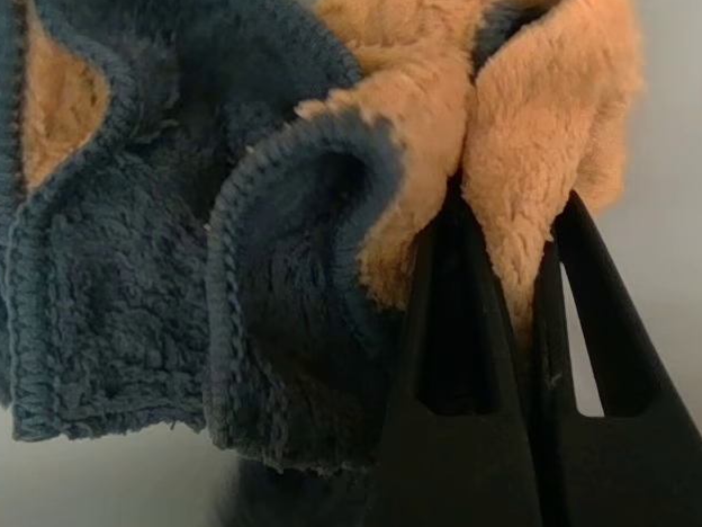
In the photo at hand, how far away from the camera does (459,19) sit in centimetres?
12.0

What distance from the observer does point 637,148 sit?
0.14m

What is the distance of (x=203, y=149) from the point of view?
132 mm

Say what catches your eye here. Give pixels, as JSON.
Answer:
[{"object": "towel", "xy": [494, 71]}]

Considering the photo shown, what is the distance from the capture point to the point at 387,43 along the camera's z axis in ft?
0.41

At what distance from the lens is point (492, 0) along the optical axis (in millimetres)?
120

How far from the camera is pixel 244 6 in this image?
12.5cm

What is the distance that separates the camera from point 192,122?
13.3cm

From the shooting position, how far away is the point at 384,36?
0.410 feet
